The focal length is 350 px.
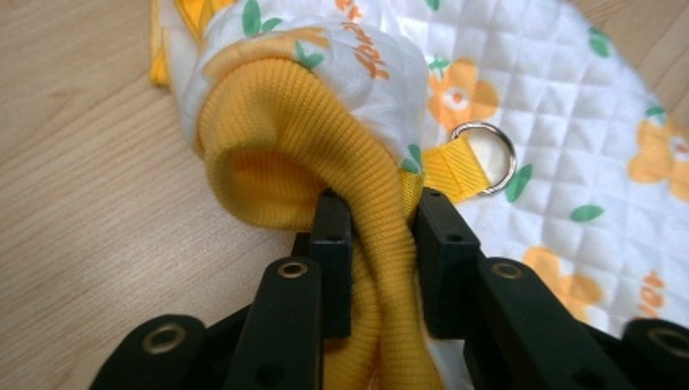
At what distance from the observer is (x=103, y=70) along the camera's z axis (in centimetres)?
13.8

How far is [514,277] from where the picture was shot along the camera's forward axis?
6.8 cm

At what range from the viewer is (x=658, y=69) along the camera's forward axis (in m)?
0.149

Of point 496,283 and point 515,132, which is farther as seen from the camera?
point 515,132

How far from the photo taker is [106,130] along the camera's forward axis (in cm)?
13.0

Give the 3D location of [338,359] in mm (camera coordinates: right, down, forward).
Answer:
(-1, 39, 83)

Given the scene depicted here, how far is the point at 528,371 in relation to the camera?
4.9cm

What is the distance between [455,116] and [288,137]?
0.053 metres

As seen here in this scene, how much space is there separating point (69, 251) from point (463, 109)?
5.27 inches

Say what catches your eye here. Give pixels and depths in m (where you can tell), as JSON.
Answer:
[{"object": "stretchy yellow cuff", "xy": [325, 153], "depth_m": 0.081}, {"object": "small metal ring", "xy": [486, 160]}]

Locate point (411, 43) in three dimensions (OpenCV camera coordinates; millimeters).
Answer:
(20, -44, 102)

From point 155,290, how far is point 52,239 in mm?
40

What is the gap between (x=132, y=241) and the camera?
4.61 inches

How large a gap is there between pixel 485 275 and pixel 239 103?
0.199 ft

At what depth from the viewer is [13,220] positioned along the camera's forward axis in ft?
0.387

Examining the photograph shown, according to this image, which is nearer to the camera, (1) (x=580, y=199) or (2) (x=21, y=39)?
(1) (x=580, y=199)

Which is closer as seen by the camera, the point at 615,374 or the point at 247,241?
the point at 615,374

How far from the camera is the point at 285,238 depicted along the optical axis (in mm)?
119
